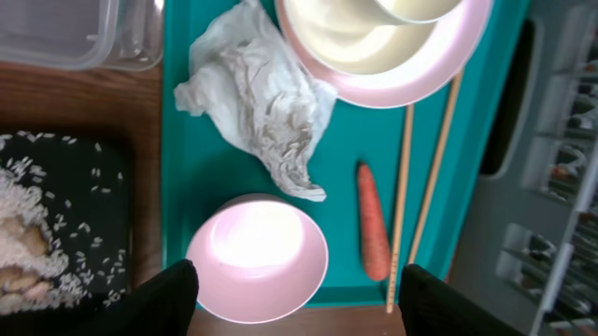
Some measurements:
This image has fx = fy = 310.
Which direction, right or left, would a robot push the plate at column 391, row 89 to get it to the teal tray at column 210, row 173?
Left.
Is the teal tray at column 210, row 173 to the left or right of the dish rack at column 526, row 269 in the image?
Left.
In the robot's view, is the small orange carrot narrower than 0.44in? Answer yes or no.
No.
To reach the small orange carrot in this image, which way should the teal tray at column 210, row 173 go vertically?
Down.
The small orange carrot doesn't move. Which way, right or left, does the teal tray at column 210, row 173 need to travel in the image to reach it?
Right.
